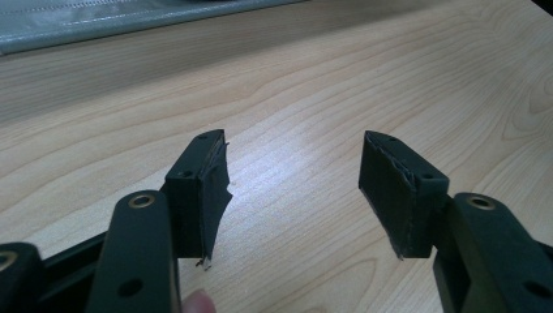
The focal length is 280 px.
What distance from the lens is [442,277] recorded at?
0.227ft

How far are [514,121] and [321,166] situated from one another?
8.37 inches

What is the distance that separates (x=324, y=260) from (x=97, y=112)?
0.140 metres

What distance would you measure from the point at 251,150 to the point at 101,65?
0.100 meters

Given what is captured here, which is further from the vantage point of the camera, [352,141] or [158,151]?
[352,141]

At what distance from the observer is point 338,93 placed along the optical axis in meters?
0.208

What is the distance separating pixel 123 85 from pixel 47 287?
126mm

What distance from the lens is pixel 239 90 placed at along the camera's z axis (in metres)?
0.183

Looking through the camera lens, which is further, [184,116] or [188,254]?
[184,116]

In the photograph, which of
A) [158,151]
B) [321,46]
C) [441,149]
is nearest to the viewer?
[158,151]

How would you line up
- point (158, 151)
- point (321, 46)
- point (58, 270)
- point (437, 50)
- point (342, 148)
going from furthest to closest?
1. point (437, 50)
2. point (321, 46)
3. point (342, 148)
4. point (158, 151)
5. point (58, 270)

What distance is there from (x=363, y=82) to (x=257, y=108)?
96mm

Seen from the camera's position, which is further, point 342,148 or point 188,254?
point 342,148

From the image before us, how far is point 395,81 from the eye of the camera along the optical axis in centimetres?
23.6

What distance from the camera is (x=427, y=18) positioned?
0.312m

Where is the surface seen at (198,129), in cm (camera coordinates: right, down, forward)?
(-4.3, -1.5, 16.0)

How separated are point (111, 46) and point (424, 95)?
9.30 inches

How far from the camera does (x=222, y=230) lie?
0.136 metres

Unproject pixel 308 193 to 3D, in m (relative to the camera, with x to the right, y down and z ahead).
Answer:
(0.019, 0.021, 0.159)

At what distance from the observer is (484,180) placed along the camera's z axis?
0.673ft

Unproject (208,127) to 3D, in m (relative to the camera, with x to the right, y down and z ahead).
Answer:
(-0.039, -0.017, 0.162)

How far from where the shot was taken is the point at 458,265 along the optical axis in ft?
0.220

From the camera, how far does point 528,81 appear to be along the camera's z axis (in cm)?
30.4
